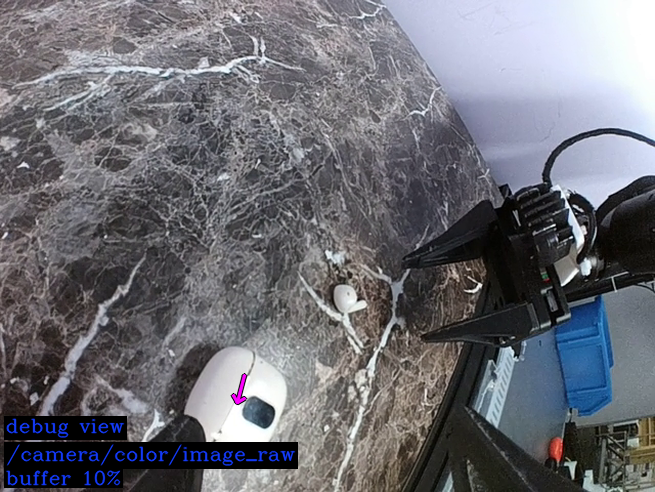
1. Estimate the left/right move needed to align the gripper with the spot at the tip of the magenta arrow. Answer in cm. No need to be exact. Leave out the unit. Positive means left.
4
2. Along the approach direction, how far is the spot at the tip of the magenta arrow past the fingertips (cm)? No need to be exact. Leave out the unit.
4
